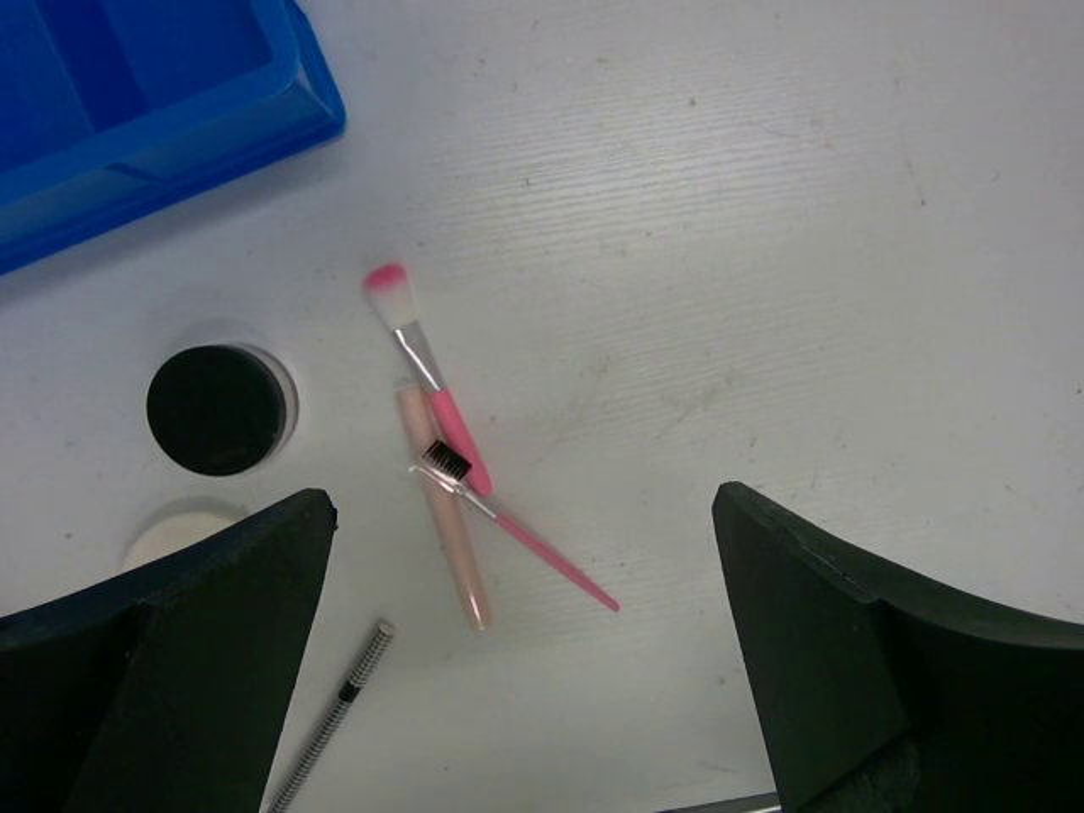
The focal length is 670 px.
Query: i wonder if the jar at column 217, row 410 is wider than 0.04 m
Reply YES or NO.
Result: YES
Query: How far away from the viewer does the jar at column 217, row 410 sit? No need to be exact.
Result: The depth is 30 cm.
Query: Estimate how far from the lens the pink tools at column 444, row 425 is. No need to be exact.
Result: 33 cm.
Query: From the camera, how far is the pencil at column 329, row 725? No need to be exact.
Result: Approximately 35 cm.
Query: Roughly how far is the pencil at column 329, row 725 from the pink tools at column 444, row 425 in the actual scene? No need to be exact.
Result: It comes to 18 cm.
